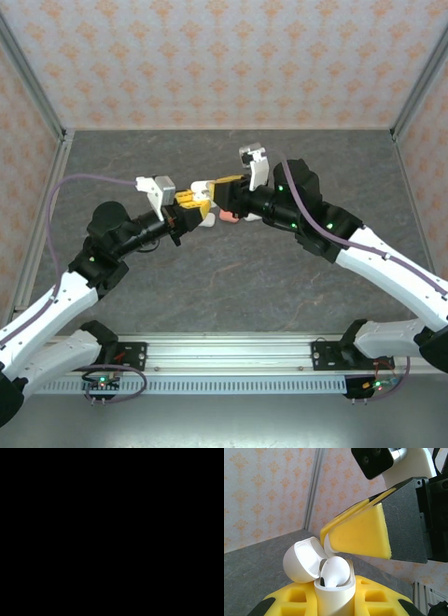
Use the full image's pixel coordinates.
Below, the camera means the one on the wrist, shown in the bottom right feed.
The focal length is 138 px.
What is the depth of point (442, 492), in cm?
10.2
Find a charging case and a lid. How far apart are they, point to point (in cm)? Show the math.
Charging case: at (335, 600), depth ≈ 6.2 cm
Lid: at (303, 560), depth ≈ 6.8 cm
Offset across the image ≈ 2.3 cm
Depth offset = 6.8 - 6.2 = 0.6 cm
Total distance = √(offset across the image² + depth offset²) = √(2.3² + 0.6²) = 2.4 cm
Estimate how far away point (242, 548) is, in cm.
59.3
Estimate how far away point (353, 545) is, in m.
0.089
